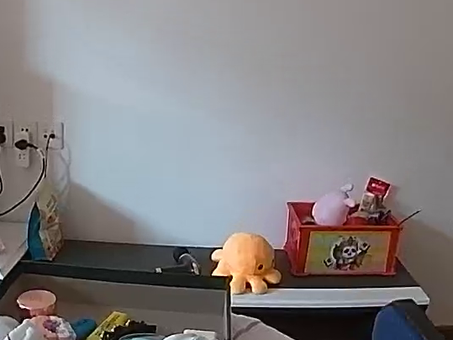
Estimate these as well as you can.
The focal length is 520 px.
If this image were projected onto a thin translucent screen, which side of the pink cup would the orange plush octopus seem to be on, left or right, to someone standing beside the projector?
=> Right.
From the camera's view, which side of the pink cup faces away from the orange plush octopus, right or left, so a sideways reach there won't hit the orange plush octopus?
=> Left.
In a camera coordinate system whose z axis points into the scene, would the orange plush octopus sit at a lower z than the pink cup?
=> No.
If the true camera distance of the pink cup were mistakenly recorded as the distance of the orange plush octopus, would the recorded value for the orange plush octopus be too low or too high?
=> Too low.
